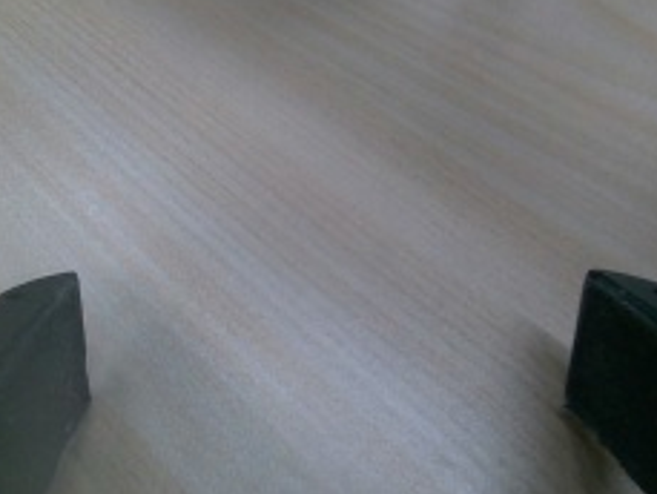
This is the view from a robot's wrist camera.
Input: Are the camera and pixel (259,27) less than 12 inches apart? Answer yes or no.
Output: yes
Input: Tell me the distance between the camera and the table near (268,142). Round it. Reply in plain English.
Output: The table near (268,142) sits 5 inches from the camera.
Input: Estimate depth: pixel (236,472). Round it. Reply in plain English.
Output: In this image, the depth of pixel (236,472) is roughly 4 inches.
